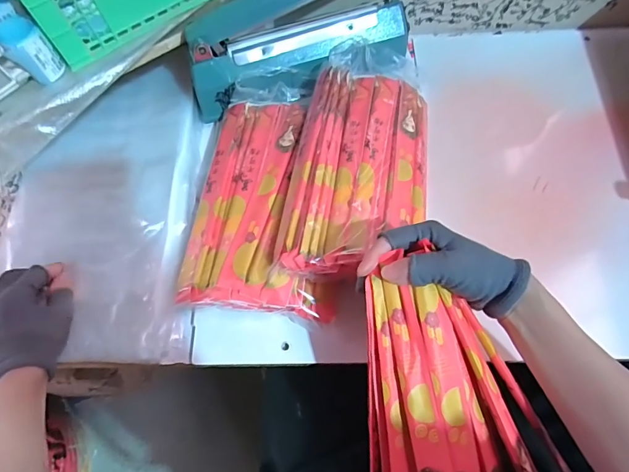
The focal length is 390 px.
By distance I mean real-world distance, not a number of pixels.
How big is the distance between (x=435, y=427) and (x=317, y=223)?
0.709 ft

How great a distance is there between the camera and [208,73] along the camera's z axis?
0.506 meters

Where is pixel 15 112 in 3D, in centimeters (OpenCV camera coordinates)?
(-34.6, -14.3, 45.6)

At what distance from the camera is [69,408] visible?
0.866 m

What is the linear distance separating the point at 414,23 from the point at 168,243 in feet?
1.607

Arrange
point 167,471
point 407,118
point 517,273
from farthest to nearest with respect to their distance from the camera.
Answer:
point 167,471
point 407,118
point 517,273

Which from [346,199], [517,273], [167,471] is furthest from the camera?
[167,471]

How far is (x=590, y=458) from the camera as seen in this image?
1.008ft

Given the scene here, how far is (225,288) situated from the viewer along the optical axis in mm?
419

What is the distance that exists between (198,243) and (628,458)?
42.0 cm

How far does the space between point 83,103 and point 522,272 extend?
0.508 m

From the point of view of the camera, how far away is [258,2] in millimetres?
480

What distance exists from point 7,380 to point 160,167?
0.282 meters

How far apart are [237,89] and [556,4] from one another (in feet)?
1.601

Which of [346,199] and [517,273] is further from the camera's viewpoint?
[346,199]

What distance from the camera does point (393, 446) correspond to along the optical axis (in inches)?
13.06

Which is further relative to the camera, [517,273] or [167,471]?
[167,471]

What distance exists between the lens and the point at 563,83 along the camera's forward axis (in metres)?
0.602

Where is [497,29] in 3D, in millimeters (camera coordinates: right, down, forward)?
(286, -323, 617)

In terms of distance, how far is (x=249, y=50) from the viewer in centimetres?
51.0

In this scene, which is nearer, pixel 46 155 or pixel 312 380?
pixel 312 380

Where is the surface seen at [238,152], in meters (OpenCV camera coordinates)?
(-0.096, -0.105, 0.495)

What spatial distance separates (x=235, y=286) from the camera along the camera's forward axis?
41.6 cm
